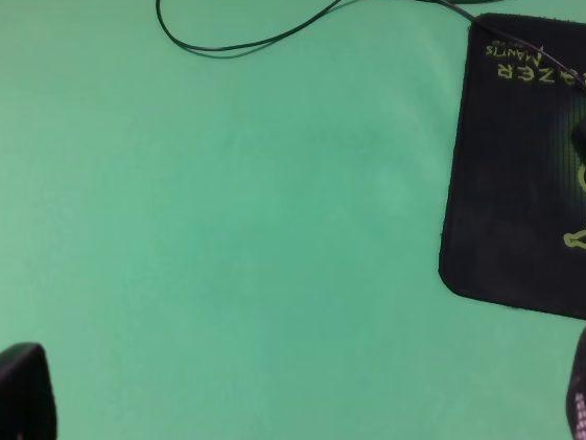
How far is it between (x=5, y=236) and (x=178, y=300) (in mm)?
122

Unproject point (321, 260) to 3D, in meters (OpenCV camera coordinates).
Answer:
(0.017, 0.025, 0.390)

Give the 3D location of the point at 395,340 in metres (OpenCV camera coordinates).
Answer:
(0.058, 0.069, 0.363)

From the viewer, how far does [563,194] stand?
409 mm

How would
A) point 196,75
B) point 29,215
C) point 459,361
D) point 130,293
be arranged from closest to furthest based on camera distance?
1. point 459,361
2. point 130,293
3. point 29,215
4. point 196,75

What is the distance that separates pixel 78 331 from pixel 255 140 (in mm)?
171

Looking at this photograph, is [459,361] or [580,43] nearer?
[459,361]

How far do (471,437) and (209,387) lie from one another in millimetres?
142

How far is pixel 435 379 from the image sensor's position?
350 millimetres

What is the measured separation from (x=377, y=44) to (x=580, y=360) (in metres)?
0.399

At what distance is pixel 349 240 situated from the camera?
0.397 m

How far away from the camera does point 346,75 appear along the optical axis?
0.468 meters

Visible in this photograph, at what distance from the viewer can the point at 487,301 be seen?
0.373 meters

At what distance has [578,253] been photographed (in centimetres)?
38.7

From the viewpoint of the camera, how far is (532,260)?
15.15 inches

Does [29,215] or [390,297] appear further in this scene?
[29,215]

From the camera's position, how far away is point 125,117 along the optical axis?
452 mm

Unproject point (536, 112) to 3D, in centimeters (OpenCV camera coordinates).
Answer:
(16.8, -7.4, 44.5)

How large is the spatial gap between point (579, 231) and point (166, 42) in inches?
12.70

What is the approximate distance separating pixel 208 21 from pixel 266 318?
0.837ft

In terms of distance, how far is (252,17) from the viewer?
50.3 centimetres

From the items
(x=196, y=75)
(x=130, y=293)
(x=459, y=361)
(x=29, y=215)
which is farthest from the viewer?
(x=196, y=75)

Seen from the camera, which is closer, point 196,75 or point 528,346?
point 528,346
